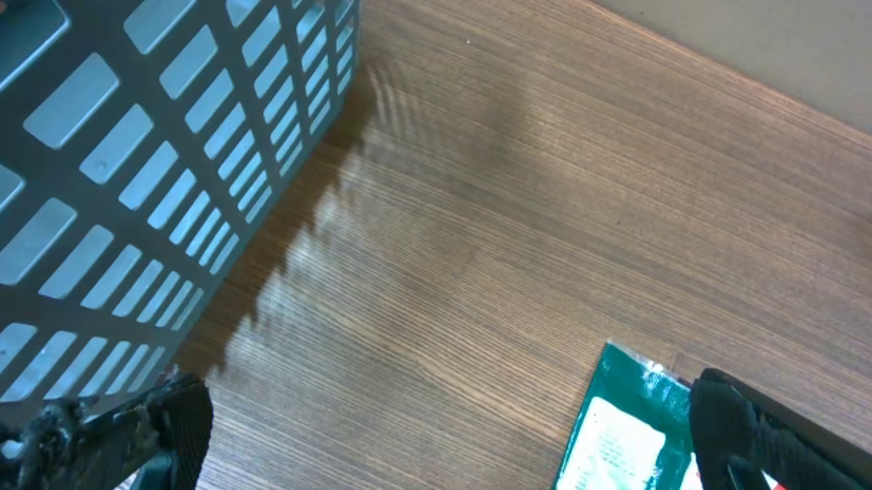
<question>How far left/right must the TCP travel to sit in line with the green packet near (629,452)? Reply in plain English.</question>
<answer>Should be 114 mm to the right.</answer>
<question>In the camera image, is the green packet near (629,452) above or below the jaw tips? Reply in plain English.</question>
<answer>The green packet near (629,452) appears below the jaw tips in the camera image.</answer>
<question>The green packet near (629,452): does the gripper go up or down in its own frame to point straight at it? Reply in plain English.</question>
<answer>Move the gripper down.</answer>
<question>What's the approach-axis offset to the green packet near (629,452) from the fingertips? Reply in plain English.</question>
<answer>Approx. 137 mm.</answer>
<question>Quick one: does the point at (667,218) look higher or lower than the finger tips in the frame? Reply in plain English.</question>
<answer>In the frame, the point at (667,218) appears higher than the finger tips.</answer>
